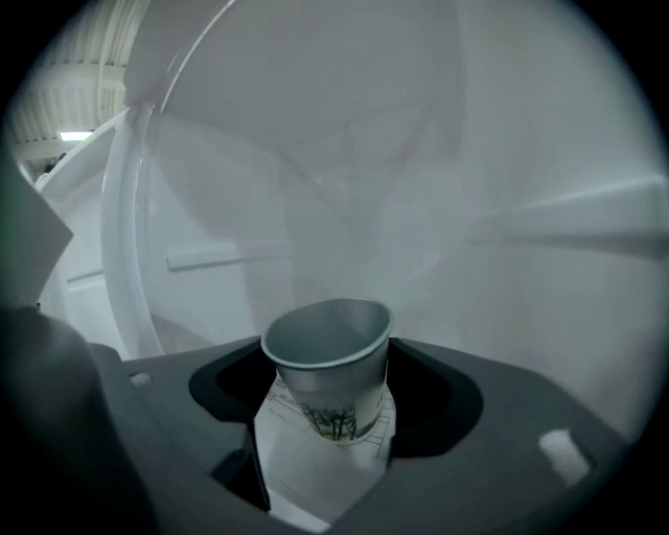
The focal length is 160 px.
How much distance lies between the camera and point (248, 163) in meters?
0.161

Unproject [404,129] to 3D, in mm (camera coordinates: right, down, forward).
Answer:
(74, -141, 130)

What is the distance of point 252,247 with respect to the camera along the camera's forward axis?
17.0cm

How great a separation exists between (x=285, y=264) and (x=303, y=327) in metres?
0.119

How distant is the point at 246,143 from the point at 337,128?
0.114 meters

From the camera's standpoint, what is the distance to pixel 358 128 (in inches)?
5.86

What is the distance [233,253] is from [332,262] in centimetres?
11.0

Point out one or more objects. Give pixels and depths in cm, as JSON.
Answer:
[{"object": "paper cup", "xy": [325, 349], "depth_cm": 10.4}]

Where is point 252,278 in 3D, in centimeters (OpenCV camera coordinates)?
(-9.3, 1.9, 16.8)

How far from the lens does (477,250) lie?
0.388 feet

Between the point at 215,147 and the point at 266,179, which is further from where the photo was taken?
the point at 266,179

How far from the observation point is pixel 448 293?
0.440ft

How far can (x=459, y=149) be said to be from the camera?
0.363 ft

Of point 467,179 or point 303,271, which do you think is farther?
point 303,271

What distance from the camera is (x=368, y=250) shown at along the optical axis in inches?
6.46

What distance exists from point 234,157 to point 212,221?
8.2cm

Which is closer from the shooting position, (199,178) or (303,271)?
(199,178)

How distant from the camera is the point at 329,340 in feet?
0.345
